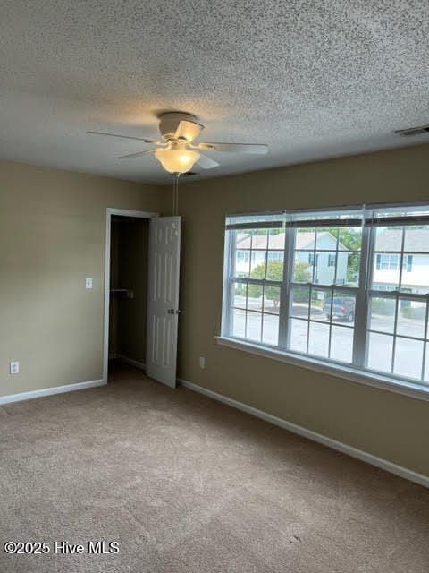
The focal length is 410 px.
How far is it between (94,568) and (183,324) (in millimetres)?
3168

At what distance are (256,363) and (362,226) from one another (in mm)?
1725

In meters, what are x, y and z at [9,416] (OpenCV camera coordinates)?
(-1.97, 1.25, 3.98)

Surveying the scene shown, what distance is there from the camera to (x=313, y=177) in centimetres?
370

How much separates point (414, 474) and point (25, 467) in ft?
9.42

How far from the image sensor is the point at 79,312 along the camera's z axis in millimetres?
4820

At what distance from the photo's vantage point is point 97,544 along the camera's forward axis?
2.29 meters

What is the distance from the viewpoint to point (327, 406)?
360 centimetres

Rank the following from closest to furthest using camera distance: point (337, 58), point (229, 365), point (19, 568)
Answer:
point (337, 58)
point (19, 568)
point (229, 365)

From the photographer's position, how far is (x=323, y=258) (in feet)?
12.2

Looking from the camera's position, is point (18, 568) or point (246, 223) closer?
point (18, 568)

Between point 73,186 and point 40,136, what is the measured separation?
1.46m

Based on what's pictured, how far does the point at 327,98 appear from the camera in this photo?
2213 millimetres

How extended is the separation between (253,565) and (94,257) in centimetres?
364

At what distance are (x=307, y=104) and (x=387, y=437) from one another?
2496mm

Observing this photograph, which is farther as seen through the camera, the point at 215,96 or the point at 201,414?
the point at 201,414

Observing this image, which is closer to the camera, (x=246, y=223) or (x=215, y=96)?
(x=215, y=96)

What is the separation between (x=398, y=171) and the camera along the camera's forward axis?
10.3 feet

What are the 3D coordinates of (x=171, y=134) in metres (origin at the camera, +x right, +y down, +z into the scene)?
(-0.26, -0.90, 2.45)

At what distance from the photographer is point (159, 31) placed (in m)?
1.61

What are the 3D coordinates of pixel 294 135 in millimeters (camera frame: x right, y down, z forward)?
(563, -1059, 2910)

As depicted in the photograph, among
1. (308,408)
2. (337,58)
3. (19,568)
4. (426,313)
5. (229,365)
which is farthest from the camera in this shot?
(229,365)

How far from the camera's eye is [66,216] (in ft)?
15.2
